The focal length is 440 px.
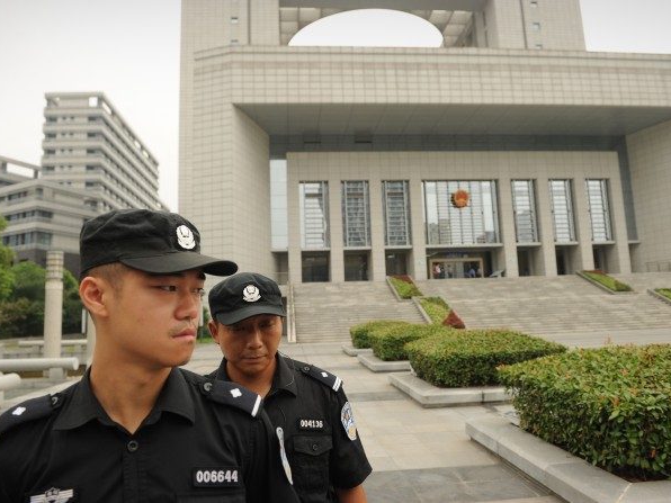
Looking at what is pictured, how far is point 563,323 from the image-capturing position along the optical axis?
74.1 feet

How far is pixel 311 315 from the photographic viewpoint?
2476 centimetres

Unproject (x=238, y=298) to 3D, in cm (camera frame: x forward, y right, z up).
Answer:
(250, -55, -27)

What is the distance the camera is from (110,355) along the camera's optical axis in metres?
1.48

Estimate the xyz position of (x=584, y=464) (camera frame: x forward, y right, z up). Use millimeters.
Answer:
(4161, 2336, -1995)

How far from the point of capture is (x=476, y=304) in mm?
25669

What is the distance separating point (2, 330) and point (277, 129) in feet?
84.5

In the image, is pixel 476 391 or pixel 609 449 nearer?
pixel 609 449

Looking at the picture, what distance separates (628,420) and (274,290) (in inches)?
127

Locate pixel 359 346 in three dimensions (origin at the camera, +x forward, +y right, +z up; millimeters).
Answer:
(15192, 826, -3246)

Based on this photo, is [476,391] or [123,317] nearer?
[123,317]

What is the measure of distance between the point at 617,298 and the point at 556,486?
26.7 metres

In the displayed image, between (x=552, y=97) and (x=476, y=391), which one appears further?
(x=552, y=97)

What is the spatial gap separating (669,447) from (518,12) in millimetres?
45486

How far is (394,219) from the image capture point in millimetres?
36683

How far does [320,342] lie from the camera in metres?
21.5

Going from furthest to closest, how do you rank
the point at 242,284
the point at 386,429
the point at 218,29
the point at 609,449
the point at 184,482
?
the point at 218,29, the point at 386,429, the point at 609,449, the point at 242,284, the point at 184,482

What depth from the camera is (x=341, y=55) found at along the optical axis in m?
32.4

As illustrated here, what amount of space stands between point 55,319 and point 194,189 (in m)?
16.7

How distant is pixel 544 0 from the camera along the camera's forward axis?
4148 cm

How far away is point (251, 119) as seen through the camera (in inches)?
1330

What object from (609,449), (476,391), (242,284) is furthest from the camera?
(476,391)

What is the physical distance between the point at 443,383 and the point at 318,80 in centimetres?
2824
